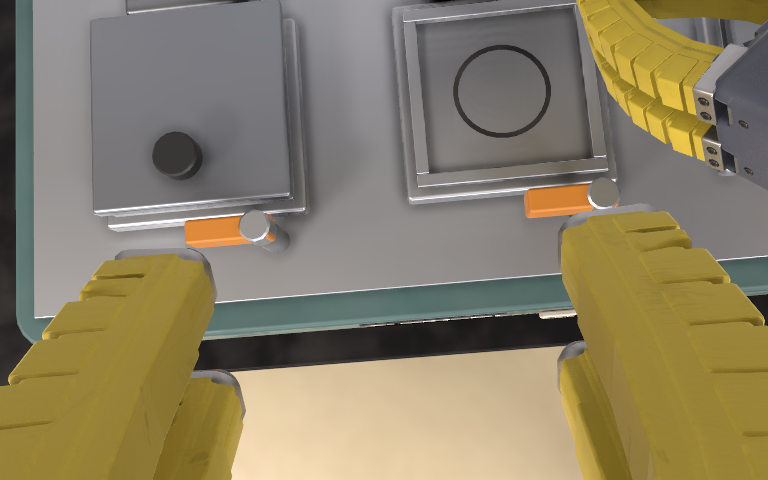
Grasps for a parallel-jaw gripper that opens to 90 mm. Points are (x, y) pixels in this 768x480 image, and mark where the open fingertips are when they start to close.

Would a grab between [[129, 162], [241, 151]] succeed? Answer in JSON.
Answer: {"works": true}

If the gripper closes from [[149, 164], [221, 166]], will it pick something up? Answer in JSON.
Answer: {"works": true}

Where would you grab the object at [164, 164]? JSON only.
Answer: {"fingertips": [[161, 194], [210, 129]]}

